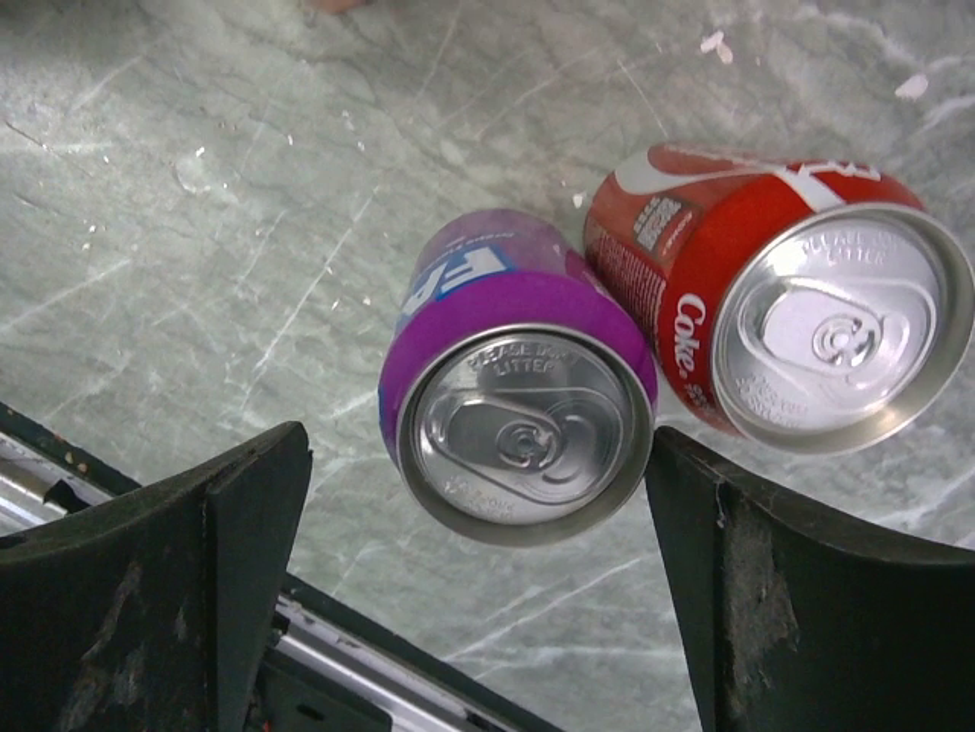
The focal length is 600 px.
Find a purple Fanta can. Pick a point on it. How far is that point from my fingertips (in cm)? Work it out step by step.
Where the fingertips would meet: at (486, 429), depth ~ 14.9 cm
Purple Fanta can: at (520, 377), depth ~ 11.9 cm
Ahead = object depth - fingertip depth = 11.9 - 14.9 = -3.0 cm
Right of the fingertips ~ 0.7 cm
Down from the fingertips ~ -1.4 cm
Distance = sqrt(ahead**2 + right**2 + down**2) = sqrt((-3.0)**2 + 0.7**2 + (-1.4)**2) = 3.4 cm
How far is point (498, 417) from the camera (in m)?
0.12
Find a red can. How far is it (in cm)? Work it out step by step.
Position in the image: (800, 298)
Edges: (761, 440), (791, 160)
Size in the image = sqrt((791 - 761)**2 + (440 - 160)**2) = 282 px
True size ~ 5.9 cm
Depth = focal length * true size / size in the image = 600 * 5.9 / 282 = 12.6 cm
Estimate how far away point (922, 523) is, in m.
0.29
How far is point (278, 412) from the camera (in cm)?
24.7
